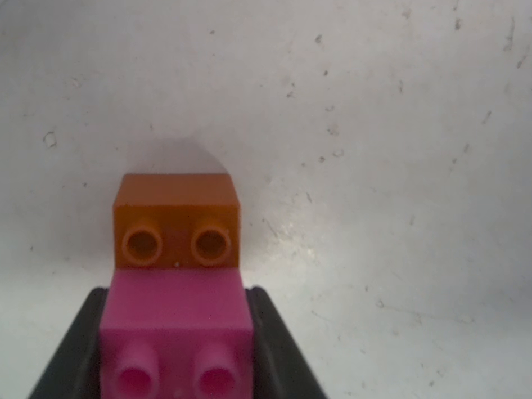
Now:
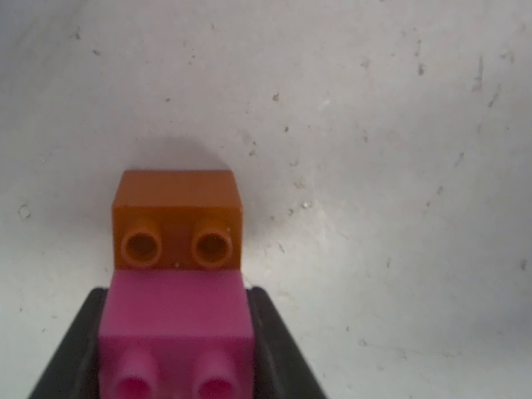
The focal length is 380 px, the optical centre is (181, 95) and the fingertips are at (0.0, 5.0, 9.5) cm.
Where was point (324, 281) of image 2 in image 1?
[349, 235]
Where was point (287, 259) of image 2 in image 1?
[313, 211]
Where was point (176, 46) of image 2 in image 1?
out of view
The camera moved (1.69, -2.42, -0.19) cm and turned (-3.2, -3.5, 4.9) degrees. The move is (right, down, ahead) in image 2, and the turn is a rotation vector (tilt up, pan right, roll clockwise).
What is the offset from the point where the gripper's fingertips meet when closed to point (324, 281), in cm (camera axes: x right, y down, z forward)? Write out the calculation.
In image 1: (349, 235)
Lens distortion: small
Without the rotation = (349, 235) rotated by (3.2, 3.5, -4.9) degrees = (385, 199)
Disparity in y = 199 − 281 = -82 px
Pixels from centre = 199 − 95 = 104 px
Depth = (focal length × move down − pixels from centre × move ahead) / disparity = (380 × (-2.42) − 104 × (-0.19)) / (-82) = (-919.6 − (-19.76)) / (-82) = -899.84 / (-82) = 11.0 cm
Right of the camera ≈ 4.2 cm
Down from the camera ≈ 5.0 cm
Offset = (right, down, depth) − fingertips = (4.2, 5.0, 11.0) − (0.0, 5.0, 9.5) = (4.2, 0.0, 1.5) cm
Between the fingers? maybe
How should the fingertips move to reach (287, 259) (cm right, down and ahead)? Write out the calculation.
In image 1: (313, 211)
Lens distortion: small
Without the rotation = (313, 211) rotated by (3.2, 3.5, -4.9) degrees = (346, 178)
Disparity in y = 178 − 259 = -81 px
Pixels from centre = 178 − 95 = 83 px
Depth = (focal length × move down − pixels from centre × move ahead) / disparity = (380 × (-2.42) − 83 × (-0.19)) / (-81) = (-919.6 − (-15.77)) / (-81) = -903.83 / (-81) = 11.2 cm
Right of the camera ≈ 3.1 cm
Down from the camera ≈ 4.5 cm
Offset = (right, down, depth) − fingertips = (3.1, 4.5, 11.2) − (0.0, 5.0, 9.5) = (3.1, -0.5, 1.7) cm
Between the fingers? no
